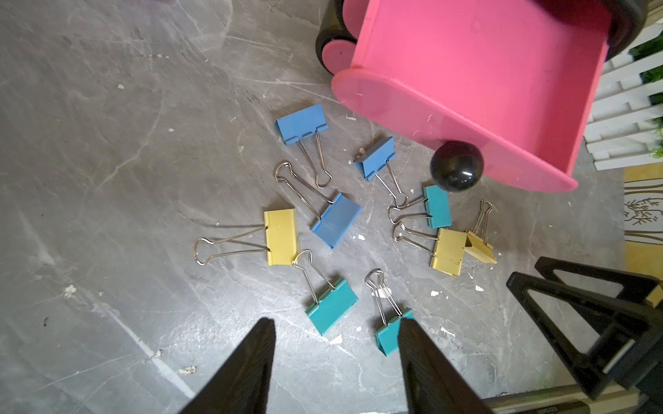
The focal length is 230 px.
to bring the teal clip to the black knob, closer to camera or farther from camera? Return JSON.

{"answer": "closer"}

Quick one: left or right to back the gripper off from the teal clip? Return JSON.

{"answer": "left"}

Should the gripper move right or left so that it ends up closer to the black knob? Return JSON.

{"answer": "right"}

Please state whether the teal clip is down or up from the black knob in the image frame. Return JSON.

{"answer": "down"}

